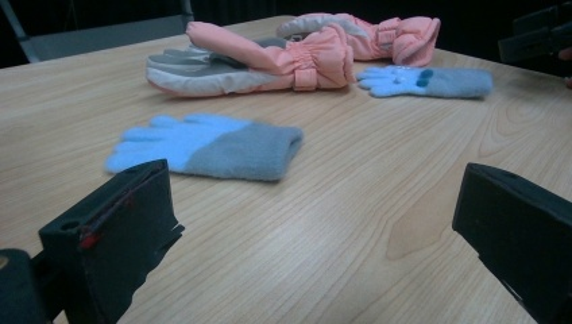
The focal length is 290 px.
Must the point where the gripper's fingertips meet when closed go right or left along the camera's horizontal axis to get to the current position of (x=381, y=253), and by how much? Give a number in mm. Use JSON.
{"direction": "right", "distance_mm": 39}

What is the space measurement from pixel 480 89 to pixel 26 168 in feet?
1.289

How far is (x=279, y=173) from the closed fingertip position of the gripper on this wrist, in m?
0.076

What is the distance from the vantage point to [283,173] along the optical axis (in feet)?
0.623

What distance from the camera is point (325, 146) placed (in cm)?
22.8

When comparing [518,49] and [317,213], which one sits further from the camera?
[518,49]

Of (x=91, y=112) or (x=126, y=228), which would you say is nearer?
(x=126, y=228)

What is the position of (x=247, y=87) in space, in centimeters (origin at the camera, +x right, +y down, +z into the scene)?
(-3.8, -7.4, 28.9)

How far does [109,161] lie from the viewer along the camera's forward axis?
0.201 meters

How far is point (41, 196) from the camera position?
0.596ft

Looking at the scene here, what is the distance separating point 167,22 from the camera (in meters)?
1.286

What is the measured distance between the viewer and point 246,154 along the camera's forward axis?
19.8 centimetres

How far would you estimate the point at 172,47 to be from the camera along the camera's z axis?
0.434 metres

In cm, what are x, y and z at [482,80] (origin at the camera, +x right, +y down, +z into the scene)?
(19.8, -8.3, 29.3)

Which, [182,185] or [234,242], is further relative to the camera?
[182,185]

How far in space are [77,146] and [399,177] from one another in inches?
9.54

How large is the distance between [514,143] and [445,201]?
10.7 centimetres

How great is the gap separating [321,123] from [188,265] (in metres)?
0.161

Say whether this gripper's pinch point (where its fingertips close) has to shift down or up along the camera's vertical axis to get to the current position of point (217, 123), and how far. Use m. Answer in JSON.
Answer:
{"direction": "up", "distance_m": 0.039}

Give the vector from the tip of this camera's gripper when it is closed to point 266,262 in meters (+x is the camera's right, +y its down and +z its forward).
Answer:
(-0.019, 0.042, 0.032)

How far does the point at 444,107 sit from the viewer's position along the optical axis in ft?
0.925

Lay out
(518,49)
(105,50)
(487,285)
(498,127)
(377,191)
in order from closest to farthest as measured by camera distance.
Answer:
(487,285), (377,191), (498,127), (518,49), (105,50)

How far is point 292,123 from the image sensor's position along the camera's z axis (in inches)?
10.05

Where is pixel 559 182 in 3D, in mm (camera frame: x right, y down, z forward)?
(183, 14, 195)

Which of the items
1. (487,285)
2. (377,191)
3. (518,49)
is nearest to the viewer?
(487,285)

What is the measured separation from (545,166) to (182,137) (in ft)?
0.870

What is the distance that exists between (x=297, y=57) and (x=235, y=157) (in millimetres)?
144
